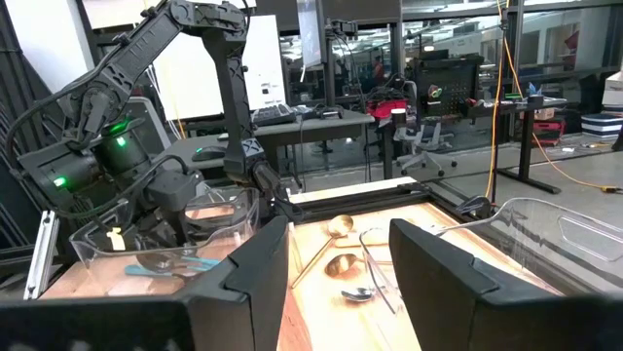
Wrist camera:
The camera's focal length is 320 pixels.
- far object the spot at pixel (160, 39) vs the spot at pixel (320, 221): the spot at pixel (320, 221)
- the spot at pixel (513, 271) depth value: 44 centimetres
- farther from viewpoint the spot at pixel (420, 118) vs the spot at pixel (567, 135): the spot at pixel (567, 135)
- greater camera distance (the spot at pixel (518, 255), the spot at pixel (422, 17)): the spot at pixel (422, 17)
